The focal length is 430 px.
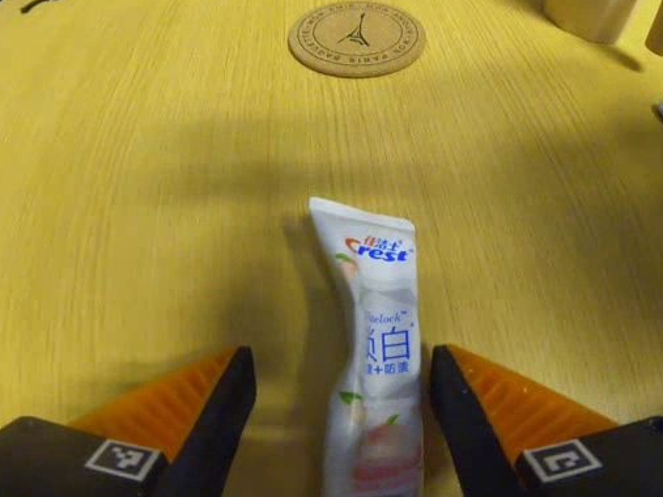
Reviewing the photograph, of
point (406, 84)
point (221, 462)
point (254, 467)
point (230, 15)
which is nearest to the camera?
point (221, 462)

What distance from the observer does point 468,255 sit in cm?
16.2

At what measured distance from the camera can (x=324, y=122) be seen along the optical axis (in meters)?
0.20

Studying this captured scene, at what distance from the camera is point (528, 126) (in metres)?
0.19

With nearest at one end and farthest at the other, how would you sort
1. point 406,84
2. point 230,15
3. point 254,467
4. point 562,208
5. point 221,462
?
point 221,462
point 254,467
point 562,208
point 406,84
point 230,15

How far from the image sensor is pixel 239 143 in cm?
19.2

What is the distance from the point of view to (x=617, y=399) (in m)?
0.13

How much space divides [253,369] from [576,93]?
0.761 feet

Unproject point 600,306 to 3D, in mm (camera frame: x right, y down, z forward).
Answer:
(110, 33, 147)

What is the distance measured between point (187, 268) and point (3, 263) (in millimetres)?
108

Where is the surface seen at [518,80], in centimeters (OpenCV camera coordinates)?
(10.8, -10.6, 20.4)

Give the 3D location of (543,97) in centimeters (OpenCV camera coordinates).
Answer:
(11.9, -9.1, 19.7)

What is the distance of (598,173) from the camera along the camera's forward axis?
17.4 cm

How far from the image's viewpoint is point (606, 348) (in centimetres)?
14.0

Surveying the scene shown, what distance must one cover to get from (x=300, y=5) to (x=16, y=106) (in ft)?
0.73

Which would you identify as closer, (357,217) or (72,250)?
(357,217)

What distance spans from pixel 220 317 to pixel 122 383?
0.172ft

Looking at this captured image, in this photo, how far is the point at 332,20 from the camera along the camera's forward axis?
23.3cm

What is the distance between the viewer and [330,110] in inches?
7.83

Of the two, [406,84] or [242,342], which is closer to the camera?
[242,342]

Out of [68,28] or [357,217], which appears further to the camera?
[68,28]

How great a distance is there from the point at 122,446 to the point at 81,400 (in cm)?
8.3

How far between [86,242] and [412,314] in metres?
0.14
